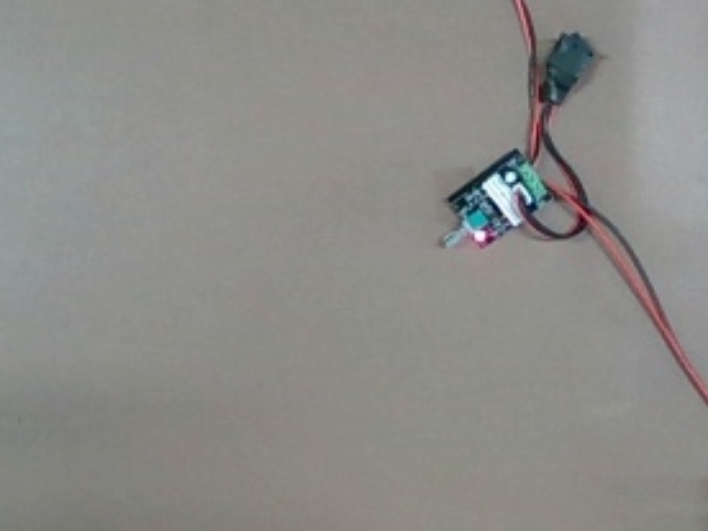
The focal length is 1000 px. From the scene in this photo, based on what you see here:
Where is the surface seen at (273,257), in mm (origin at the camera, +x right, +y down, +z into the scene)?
(-45, -3, 581)

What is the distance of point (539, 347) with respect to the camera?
569 mm

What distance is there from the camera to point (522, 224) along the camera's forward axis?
0.57 metres

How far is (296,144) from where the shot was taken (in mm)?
580

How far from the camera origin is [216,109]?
1.914 feet

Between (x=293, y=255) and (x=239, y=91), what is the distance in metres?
0.10

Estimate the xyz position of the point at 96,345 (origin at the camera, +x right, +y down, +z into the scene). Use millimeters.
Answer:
(-148, 47, 590)

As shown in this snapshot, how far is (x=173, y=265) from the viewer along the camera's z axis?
0.59 meters

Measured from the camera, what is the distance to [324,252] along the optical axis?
579mm

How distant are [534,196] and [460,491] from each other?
0.578ft

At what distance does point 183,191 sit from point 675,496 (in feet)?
1.11

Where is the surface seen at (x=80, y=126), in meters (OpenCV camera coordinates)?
(-0.153, -0.077, 0.590)

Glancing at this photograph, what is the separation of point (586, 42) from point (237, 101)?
0.652 ft

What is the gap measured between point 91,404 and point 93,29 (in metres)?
0.21

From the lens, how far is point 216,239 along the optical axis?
584mm

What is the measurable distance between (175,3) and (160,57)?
3.1 centimetres

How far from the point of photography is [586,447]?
1.860ft

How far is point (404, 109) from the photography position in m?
0.57
